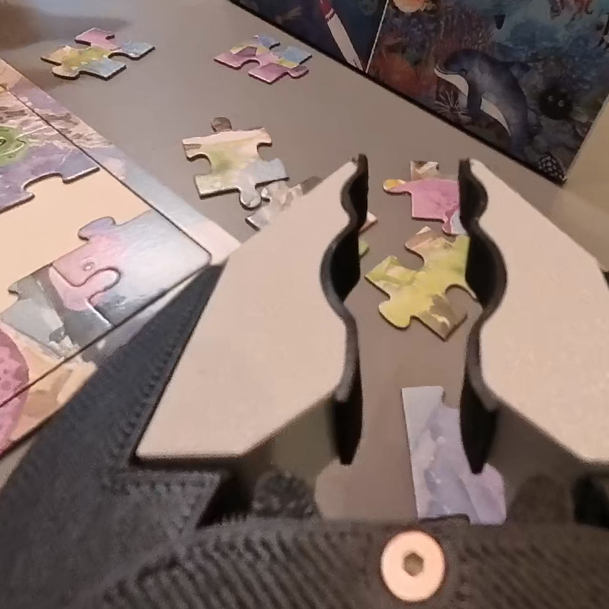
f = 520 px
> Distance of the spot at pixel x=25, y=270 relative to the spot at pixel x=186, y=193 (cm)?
Approximately 7.2 cm.
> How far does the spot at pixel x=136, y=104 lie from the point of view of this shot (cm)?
Approximately 31.0 cm.
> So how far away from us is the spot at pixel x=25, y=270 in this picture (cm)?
Approximately 24.5 cm.
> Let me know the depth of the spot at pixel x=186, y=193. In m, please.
Approximately 0.269 m.
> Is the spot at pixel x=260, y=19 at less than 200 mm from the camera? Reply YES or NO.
NO.
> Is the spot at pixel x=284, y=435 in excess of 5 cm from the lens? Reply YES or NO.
YES.
